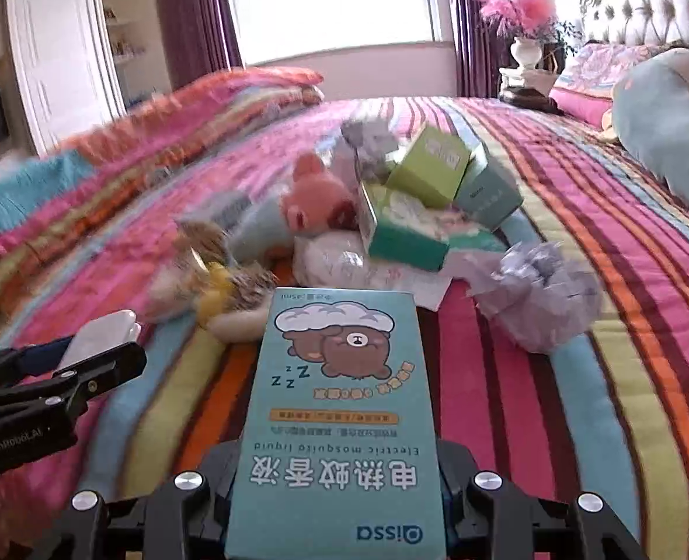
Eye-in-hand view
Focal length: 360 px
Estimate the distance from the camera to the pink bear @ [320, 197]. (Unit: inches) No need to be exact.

11

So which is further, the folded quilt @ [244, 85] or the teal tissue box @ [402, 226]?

folded quilt

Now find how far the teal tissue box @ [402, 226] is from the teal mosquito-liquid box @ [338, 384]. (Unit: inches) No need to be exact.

6

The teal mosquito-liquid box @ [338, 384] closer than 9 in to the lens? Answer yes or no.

yes

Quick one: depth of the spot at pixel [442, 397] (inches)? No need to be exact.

7

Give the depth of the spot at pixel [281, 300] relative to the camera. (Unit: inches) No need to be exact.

5

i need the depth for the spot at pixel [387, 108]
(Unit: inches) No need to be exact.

42

